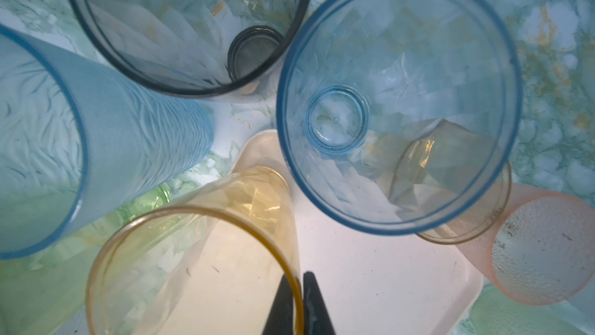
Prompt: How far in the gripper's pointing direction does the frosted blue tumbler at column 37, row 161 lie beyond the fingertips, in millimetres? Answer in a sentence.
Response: The frosted blue tumbler at column 37, row 161 lies ahead of the gripper tips, along the gripper axis, by 53 mm.

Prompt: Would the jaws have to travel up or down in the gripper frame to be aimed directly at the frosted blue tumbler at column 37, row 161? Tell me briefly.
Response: The gripper should go up.

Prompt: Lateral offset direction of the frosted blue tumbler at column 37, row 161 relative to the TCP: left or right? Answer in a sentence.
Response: For alignment with the frosted blue tumbler at column 37, row 161, the direction of travel is left.

